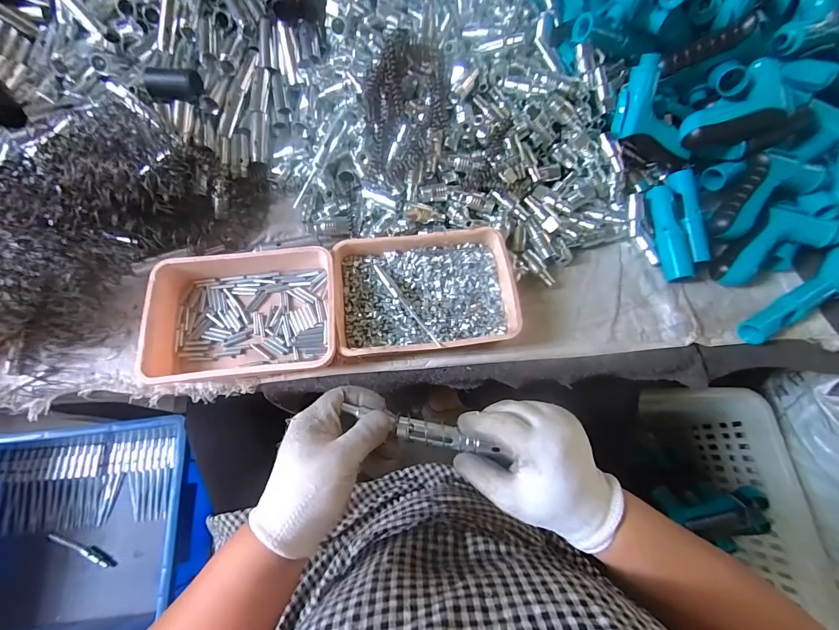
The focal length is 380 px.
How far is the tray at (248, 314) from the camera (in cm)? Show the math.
Edges: (141, 324), (334, 307)
Real span ≈ 21.6 cm
Span in pixels = √((334 - 141)² + (324 - 307)²) = 194 px
Depth = focal length × real span / span in pixels = 380 × 21.6 / 194 = 42.3 cm
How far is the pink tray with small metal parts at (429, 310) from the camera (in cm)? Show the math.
Edges: (334, 300), (516, 283)
Real span ≈ 20.9 cm
Span in pixels = √((516 - 334)² + (300 - 283)²) = 183 px
Depth = focal length × real span / span in pixels = 380 × 20.9 / 183 = 43.4 cm
